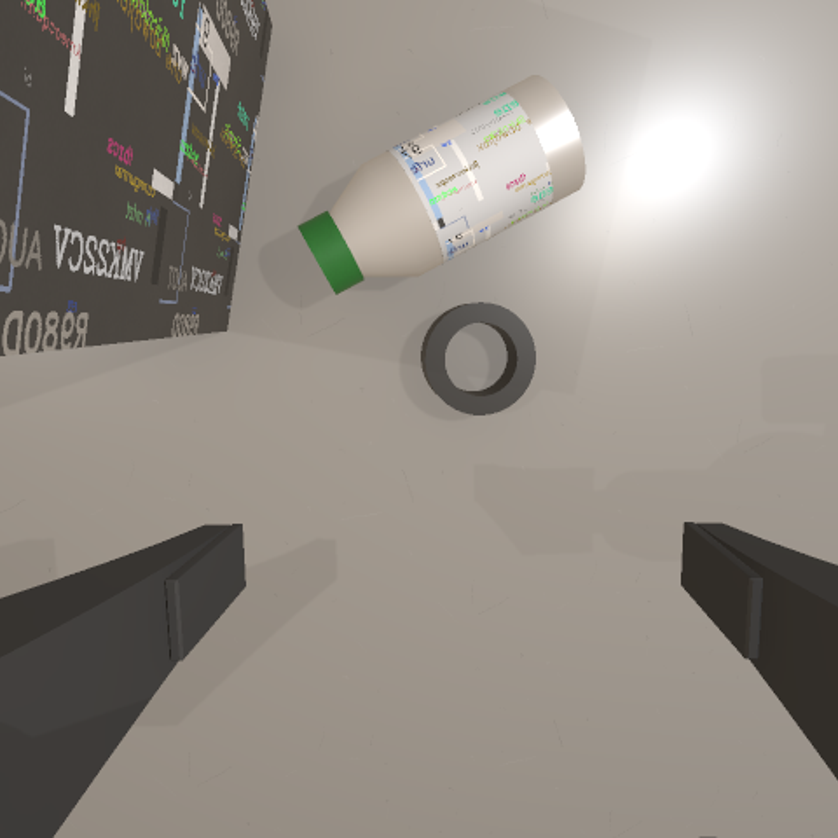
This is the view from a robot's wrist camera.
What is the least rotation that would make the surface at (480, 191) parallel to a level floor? 19 degrees
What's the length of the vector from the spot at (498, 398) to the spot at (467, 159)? 9.9 cm
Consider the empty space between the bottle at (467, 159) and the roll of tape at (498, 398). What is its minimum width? 1.9 cm
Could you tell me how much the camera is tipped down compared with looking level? 79 degrees
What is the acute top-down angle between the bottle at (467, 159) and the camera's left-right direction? 29 degrees
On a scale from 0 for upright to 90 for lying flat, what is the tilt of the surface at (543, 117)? 78 degrees
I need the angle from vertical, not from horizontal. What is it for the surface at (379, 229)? 62 degrees
